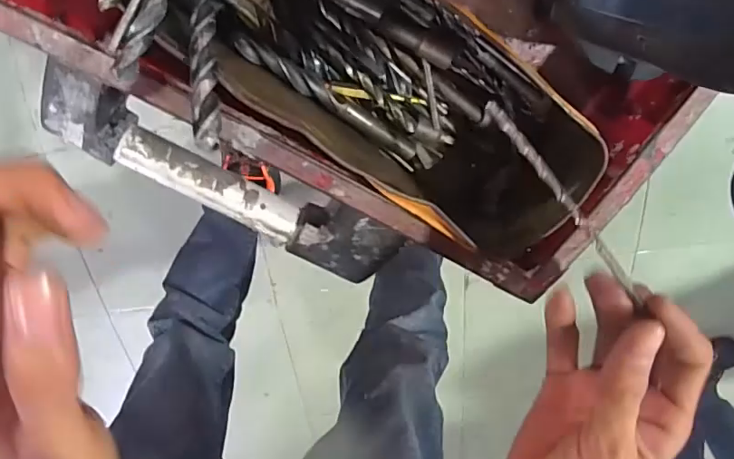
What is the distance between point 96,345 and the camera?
3.819ft

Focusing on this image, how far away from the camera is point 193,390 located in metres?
0.561

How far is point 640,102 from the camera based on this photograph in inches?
10.98

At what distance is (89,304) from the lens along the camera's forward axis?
1.119m

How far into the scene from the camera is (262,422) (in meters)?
1.250

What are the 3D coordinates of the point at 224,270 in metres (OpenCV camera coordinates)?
(-0.193, 0.055, 0.741)

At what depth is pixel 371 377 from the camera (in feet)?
1.981

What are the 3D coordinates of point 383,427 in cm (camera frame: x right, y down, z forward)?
(1.7, 20.3, 54.9)

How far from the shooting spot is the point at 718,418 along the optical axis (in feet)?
3.904

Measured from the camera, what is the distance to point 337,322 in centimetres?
118.4

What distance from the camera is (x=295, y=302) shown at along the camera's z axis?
3.848 ft
